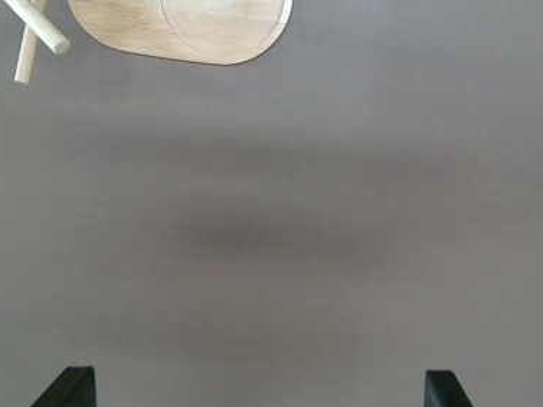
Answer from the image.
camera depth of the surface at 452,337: 63.8 centimetres
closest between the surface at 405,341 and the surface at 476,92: the surface at 476,92
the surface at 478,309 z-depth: 62.7 centimetres
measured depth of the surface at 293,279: 62.4 centimetres
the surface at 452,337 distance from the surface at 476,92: 27.9 centimetres
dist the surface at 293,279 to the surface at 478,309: 21.3 centimetres
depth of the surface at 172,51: 55.1 centimetres
